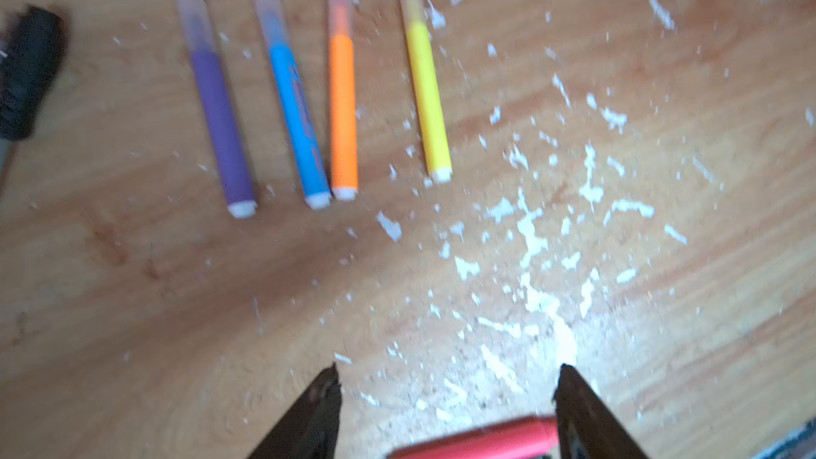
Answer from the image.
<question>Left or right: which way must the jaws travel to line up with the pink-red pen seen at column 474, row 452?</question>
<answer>Right, I think.</answer>
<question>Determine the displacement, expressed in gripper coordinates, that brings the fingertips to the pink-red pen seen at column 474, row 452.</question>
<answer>You'd move 2.0 centimeters to the right, 13.1 centimeters down and 5.3 centimeters forward.</answer>
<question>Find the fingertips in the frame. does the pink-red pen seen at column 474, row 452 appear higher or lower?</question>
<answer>In the frame, the pink-red pen seen at column 474, row 452 appears lower than the fingertips.</answer>
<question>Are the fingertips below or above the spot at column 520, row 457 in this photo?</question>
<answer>The fingertips appear above the spot at column 520, row 457 in the photo.</answer>
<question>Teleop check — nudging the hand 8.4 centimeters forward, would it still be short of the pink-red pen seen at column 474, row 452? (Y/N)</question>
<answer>N</answer>
